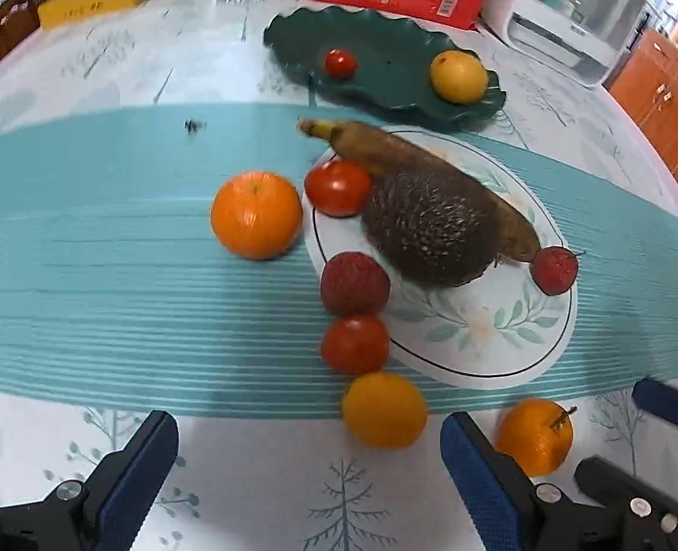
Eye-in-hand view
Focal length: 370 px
> How far does the stemmed tangerine located at (533, 437) lie from the point of view of this shot? A rough figure will do. Use a full sentence.
The estimated depth of the stemmed tangerine located at (533, 437) from the camera is 14 centimeters.
> Which one is more distant from the lens: the green dish located at (383, 64) or the dark scaly fruit located at (432, 225)? Use a full sentence.
Seen from the camera, of the green dish located at (383, 64) and the dark scaly fruit located at (432, 225) the further one is the green dish.
> How far is the teal placemat located at (69, 247) from where the picture was taken? A rough figure will do. Use a full sentence.
From the look of it, the teal placemat located at (69, 247) is 17 centimeters from the camera.
> How far from the dark scaly fruit located at (432, 225) is the yellow-orange fruit located at (383, 409)? A rough figure will do. Use a full sentence.
The dark scaly fruit located at (432, 225) lies at a distance from the yellow-orange fruit located at (383, 409) of about 8 centimeters.
> is the camera less than 10 centimeters away from the white floral plate located at (485, 331)
no
> Estimate the true distance between the red lychee located at (553, 270) and the green dish located at (383, 64). A rough figure will do. Use a full sentence.
Measured in 3D, the distance from the red lychee located at (553, 270) to the green dish located at (383, 64) is 25 centimeters.
> Estimate how far pixel (157, 293) lies from the browned banana located at (401, 152) in the physical scene. A rough figure will do. Use a full sentence.
As the crow flies, the browned banana located at (401, 152) to pixel (157, 293) is 15 centimeters.
